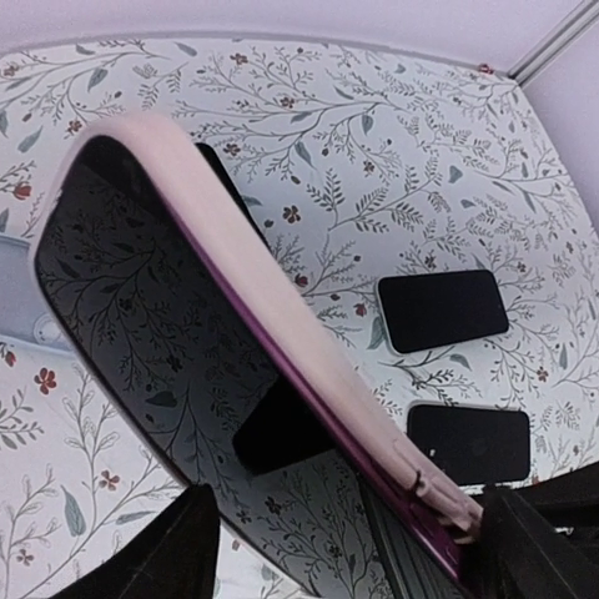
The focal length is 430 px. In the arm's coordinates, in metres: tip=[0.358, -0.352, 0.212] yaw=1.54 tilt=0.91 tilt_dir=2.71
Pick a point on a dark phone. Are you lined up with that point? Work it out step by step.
Dark phone: at (479, 446)
Going straight down, the gripper lands at: (348, 508)
Gap right in the picture ≈ 0.230 m
Gap up in the picture ≈ 0.015 m
Picture right, in the arm's axes = (cos(yaw), sin(yaw)) = (cos(1.54), sin(1.54)) = (0.031, 1.000)
Picture up, in the arm's axes = (-sin(yaw), cos(yaw)) = (-1.000, 0.031)
Move = gap right * picture right + gap up * picture up = 0.230 * (0.031, 1.000) + 0.015 * (-1.000, 0.031) = (-0.008, 0.230) m
Target = tip + move = (0.358, -0.352) + (-0.008, 0.230) = (0.350, -0.122) m
Distance to move = sqrt((-0.008)^2 + 0.230^2) = 0.230 m
Lined up (within 0.02 m)? 0.230 >= 0.02, so no
